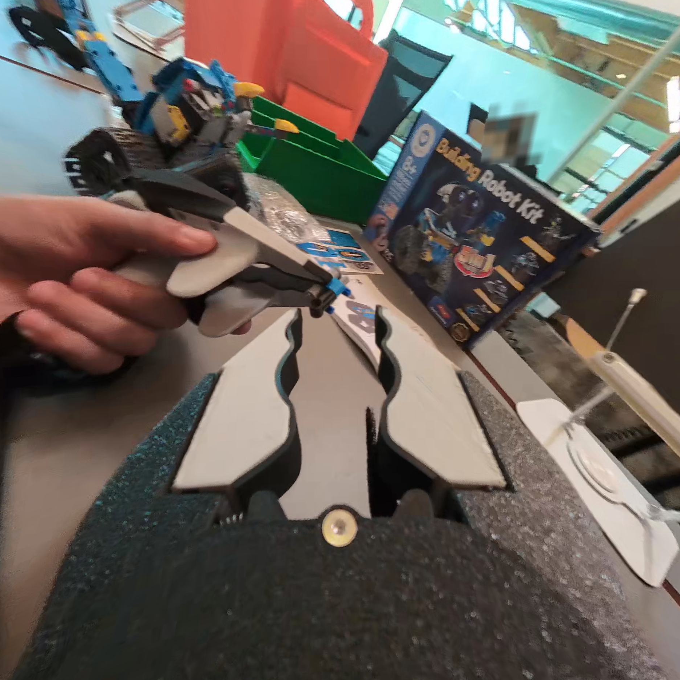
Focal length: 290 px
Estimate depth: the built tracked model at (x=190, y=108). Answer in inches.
I'd say 10 inches.
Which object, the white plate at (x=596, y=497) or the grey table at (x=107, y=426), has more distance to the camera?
The white plate.
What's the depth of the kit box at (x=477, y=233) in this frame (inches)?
17 inches or so.
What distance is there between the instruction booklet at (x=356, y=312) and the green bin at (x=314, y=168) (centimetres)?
My estimate is 27 centimetres.
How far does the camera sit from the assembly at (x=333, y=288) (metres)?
That's 0.16 metres.
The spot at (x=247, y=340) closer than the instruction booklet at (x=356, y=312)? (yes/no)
yes
